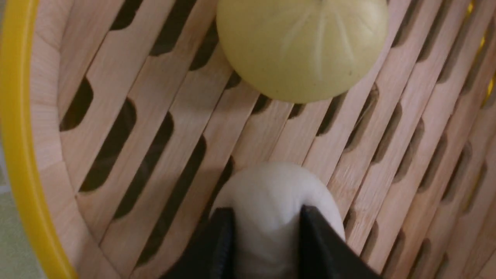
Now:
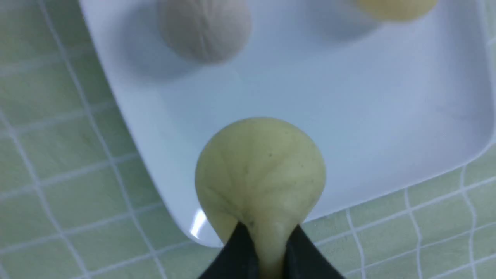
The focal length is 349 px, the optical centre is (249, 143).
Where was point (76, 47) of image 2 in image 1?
out of view
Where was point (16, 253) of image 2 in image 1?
out of view
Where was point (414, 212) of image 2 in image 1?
out of view
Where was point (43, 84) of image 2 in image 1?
out of view
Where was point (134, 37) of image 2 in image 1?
out of view
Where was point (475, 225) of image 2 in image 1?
out of view
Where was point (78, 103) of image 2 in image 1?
out of view
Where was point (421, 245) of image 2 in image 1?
out of view
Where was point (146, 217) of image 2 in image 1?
out of view
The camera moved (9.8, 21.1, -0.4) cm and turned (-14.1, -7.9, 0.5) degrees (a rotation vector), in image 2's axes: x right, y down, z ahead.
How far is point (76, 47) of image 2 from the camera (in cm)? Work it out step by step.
Match in image 1: out of view, so can't triangulate
Depth ≈ 21.9 cm
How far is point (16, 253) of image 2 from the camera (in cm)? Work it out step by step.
Match in image 1: out of view, so can't triangulate
Depth ≈ 23.7 cm
